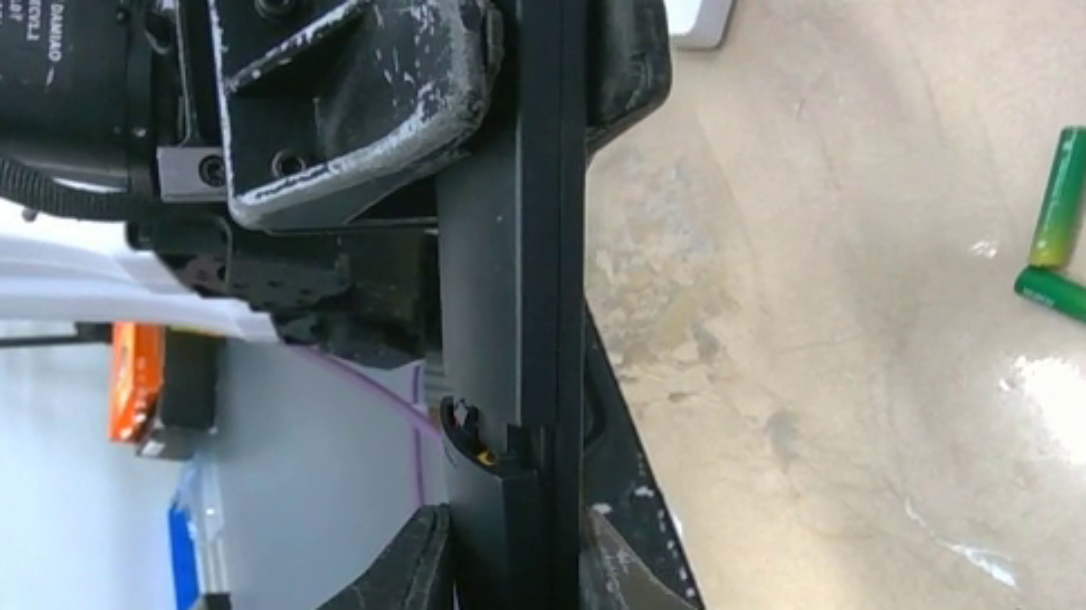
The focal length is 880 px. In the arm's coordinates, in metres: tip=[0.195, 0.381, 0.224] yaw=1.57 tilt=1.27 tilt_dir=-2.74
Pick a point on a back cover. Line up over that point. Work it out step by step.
Back cover: pixel (503, 604)
Where the gripper would land: (1036, 549)
Gap right in the picture ≈ 0.021 m (measured parallel to the ground, though from here the point appears left of the landing spot)
Gap up in the picture ≈ -0.013 m
Picture right, in the arm's axes = (cos(yaw), sin(yaw)) = (cos(1.57), sin(1.57)) = (0.001, 1.000)
Picture up, in the arm's axes = (-sin(yaw), cos(yaw)) = (-1.000, 0.001)
Move = gap right * picture right + gap up * picture up = 0.021 * (0.001, 1.000) + (-0.013) * (-1.000, 0.001) = (0.013, 0.021) m
New position = tip + move = (0.195, 0.381) + (0.013, 0.021) = (0.208, 0.402) m
Distance to move = sqrt(0.013^2 + 0.021^2) = 0.025 m
Lined up before the move (within 0.02 m)? 0.025 >= 0.02, so no
